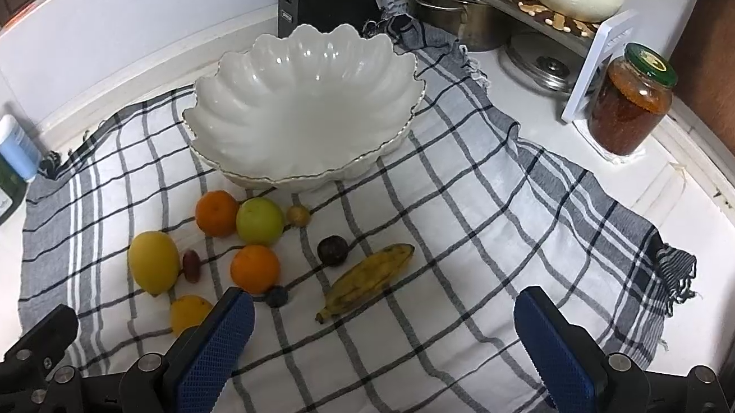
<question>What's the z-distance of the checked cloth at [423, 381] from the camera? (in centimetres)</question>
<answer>The distance from the camera to the checked cloth at [423, 381] is 25.9 centimetres.</answer>
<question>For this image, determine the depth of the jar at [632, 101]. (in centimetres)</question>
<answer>Along the camera's viewing axis, the jar at [632, 101] is 34.1 centimetres out.</answer>
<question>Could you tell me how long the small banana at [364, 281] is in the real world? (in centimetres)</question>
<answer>The actual length of the small banana at [364, 281] is close to 10.8 centimetres.</answer>
